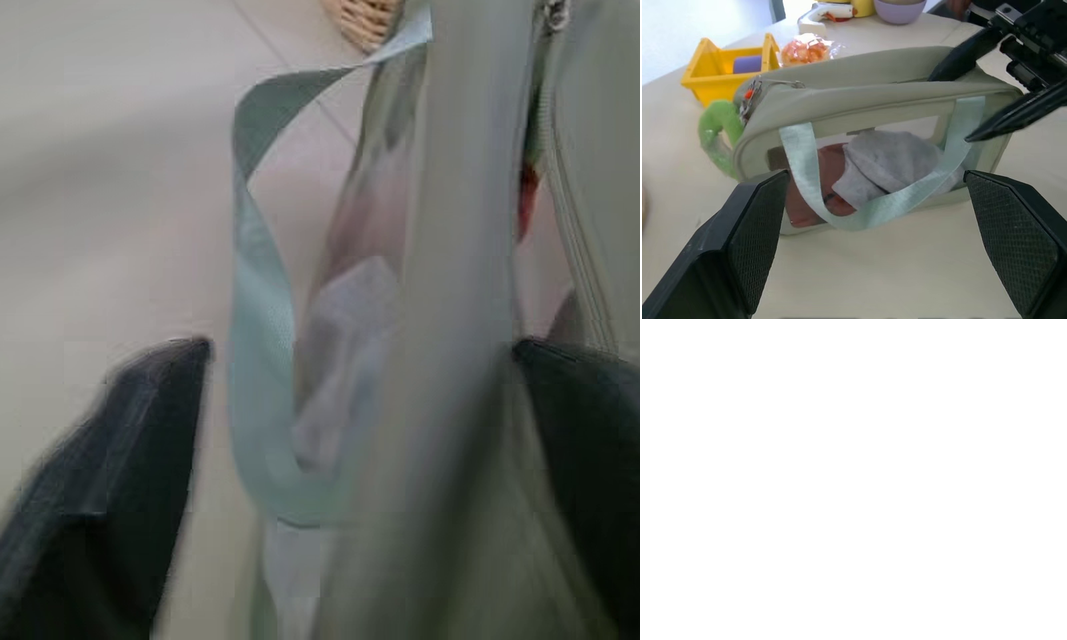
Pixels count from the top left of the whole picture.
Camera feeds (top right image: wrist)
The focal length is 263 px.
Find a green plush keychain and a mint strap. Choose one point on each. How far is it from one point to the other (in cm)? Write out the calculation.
Green plush keychain: pixel (715, 129), depth ≈ 23.5 cm
Mint strap: pixel (876, 212), depth ≈ 23.3 cm
Gap across the image ≈ 16.2 cm
Depth gap = 23.5 - 23.3 = 0.2 cm
Straight-line distance = sqrt(gap across the image^2 + depth gap^2) = sqrt(16.2^2 + 0.2^2) = 16.2 cm
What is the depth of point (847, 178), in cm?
27.8
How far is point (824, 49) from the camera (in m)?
0.496
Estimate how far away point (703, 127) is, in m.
0.235
